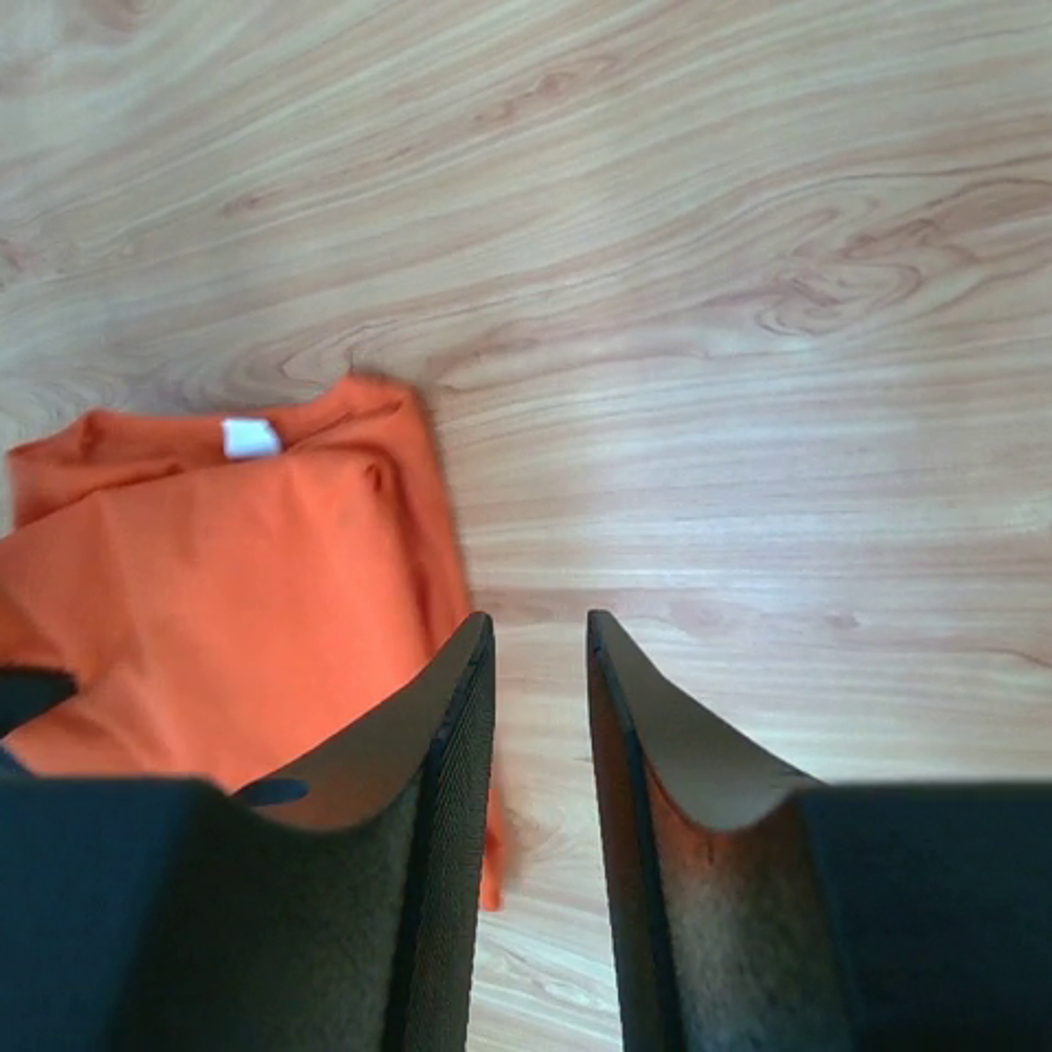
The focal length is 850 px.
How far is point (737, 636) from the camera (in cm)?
28.9
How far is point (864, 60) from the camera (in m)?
0.22
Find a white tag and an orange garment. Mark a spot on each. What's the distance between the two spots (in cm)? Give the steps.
White tag: at (253, 439), depth ≈ 35.8 cm
Orange garment: at (233, 608), depth ≈ 36.5 cm
Offset across the image ≈ 7.3 cm
Depth offset = 36.5 - 35.8 = 0.7 cm
Total distance = √(offset across the image² + depth offset²) = √(7.3² + 0.7²) = 7.3 cm
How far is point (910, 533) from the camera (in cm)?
25.0
